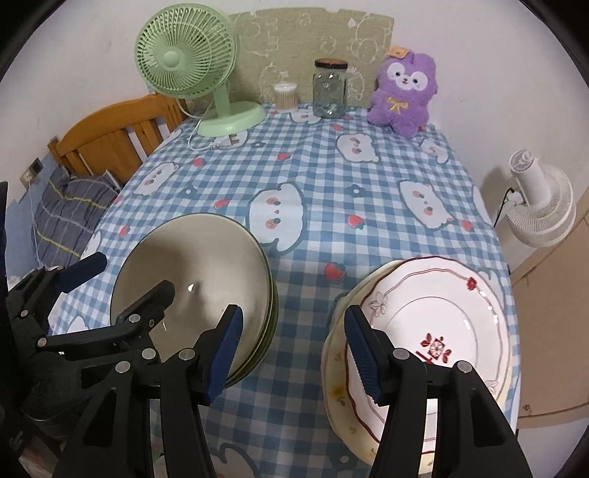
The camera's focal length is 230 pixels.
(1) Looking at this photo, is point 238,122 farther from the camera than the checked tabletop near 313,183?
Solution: Yes.
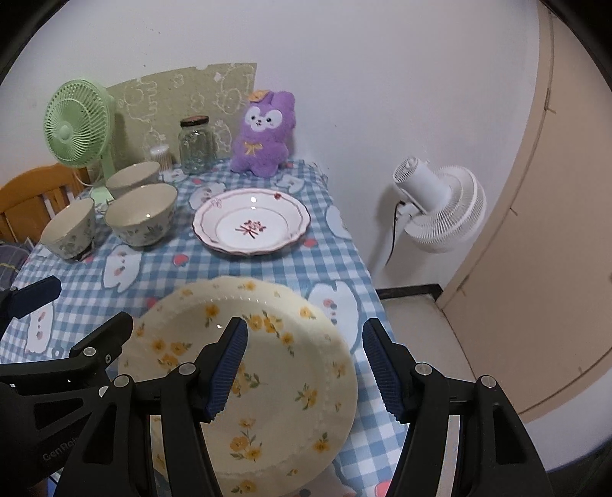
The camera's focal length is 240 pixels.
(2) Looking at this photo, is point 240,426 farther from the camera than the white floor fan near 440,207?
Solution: No.
